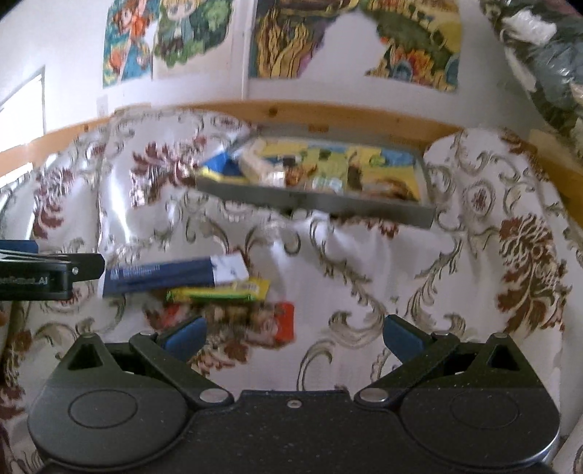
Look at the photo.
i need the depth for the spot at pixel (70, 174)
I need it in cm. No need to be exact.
35 cm
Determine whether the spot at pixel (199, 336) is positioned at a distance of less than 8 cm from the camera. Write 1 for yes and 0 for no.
0
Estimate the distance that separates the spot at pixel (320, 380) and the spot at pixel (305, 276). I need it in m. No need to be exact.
0.13 m
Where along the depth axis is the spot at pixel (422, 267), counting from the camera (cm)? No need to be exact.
31 cm
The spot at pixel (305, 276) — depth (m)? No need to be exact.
0.32 m
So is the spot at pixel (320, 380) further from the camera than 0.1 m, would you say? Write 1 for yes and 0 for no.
1
